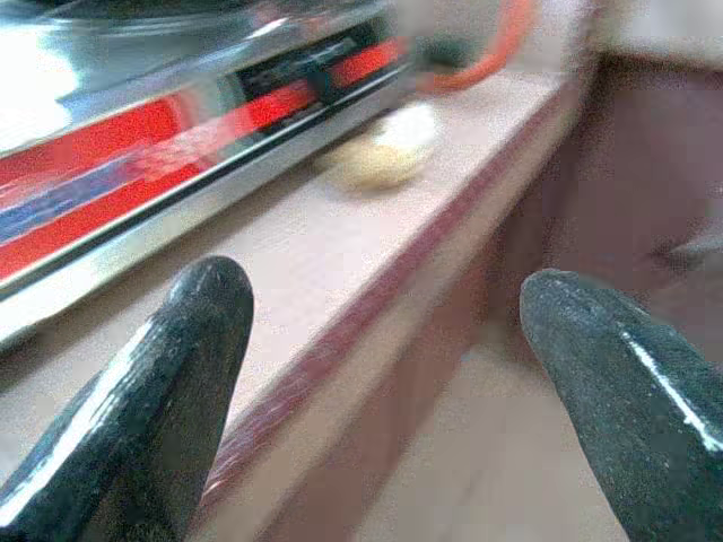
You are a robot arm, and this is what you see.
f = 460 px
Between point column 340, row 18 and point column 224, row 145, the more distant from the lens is point column 340, row 18.
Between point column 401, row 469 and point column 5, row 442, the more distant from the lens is point column 401, row 469.
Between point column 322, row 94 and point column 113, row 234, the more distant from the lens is point column 322, row 94.
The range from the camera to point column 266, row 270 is 27.0 centimetres.
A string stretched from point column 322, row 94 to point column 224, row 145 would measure 10.1 centimetres.
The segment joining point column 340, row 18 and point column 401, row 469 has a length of 75.1 centimetres.
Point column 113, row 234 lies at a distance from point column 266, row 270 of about 8.2 centimetres.
